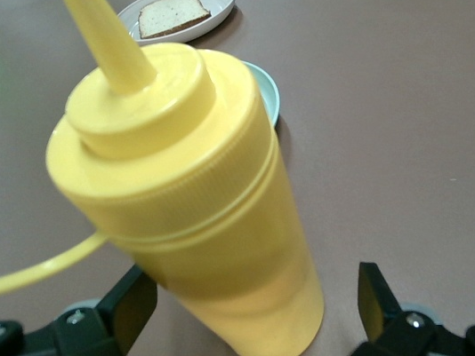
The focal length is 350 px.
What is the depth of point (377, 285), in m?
0.126
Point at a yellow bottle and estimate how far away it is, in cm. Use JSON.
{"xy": [163, 147], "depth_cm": 8.1}
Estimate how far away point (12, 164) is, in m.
0.370
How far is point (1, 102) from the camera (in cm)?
47.4
